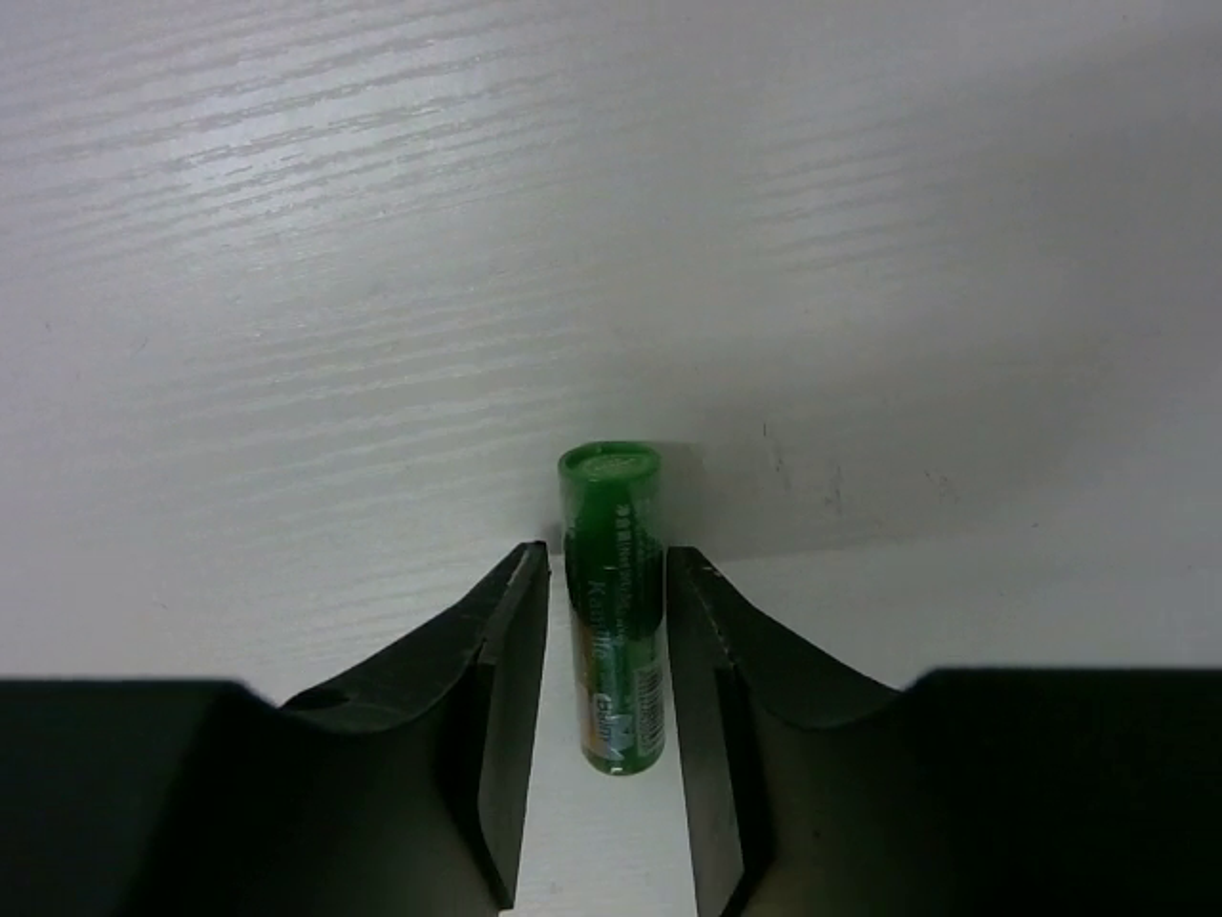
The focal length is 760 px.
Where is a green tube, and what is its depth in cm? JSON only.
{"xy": [608, 478], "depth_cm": 12.8}
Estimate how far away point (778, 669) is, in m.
0.08
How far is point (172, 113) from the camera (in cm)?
13.1
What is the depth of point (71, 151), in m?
0.14
